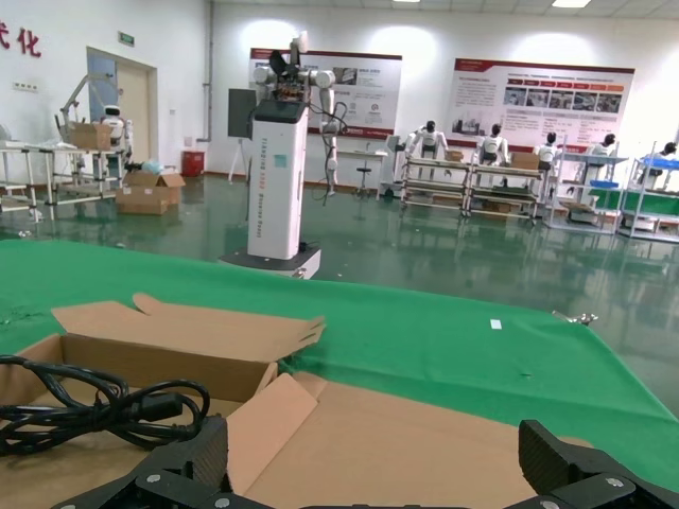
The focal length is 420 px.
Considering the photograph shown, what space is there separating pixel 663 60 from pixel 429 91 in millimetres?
3258

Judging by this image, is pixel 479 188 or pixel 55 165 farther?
pixel 479 188

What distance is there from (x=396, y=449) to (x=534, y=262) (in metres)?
4.155

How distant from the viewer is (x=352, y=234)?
452.0 centimetres

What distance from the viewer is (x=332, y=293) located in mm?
765

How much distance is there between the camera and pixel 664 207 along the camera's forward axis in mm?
5298

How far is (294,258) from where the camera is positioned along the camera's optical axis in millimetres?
2723

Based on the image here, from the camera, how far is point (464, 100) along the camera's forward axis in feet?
20.952

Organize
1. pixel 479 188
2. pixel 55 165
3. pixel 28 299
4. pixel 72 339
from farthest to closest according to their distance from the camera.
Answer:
1. pixel 479 188
2. pixel 55 165
3. pixel 28 299
4. pixel 72 339

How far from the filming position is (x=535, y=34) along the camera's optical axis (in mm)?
6010

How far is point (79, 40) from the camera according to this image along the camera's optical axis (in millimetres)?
5068

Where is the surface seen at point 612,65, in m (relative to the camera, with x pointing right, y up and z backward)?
(3.916, 2.776, -5.939)

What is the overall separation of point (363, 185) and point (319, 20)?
2.644 m

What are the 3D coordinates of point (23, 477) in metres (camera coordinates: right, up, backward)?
(-0.254, -0.176, -0.329)

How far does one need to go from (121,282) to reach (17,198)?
4.435m

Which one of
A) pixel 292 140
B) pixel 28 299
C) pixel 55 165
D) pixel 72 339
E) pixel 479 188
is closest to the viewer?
pixel 72 339

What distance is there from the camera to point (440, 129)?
653.8 centimetres

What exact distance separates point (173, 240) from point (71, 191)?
2053mm

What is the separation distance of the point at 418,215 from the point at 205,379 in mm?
5474

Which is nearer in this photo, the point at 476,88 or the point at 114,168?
the point at 114,168

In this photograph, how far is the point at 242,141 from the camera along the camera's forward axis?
696.4cm

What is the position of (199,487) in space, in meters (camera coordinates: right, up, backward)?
(-0.036, -0.058, -0.104)

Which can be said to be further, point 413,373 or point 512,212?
point 512,212
